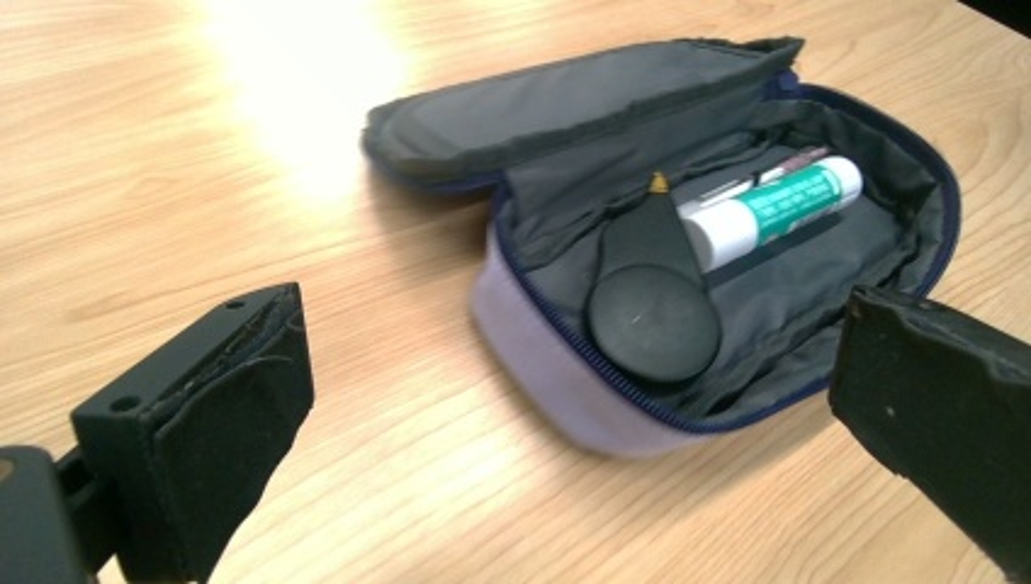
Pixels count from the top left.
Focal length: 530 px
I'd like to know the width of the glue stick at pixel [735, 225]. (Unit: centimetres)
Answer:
2 cm
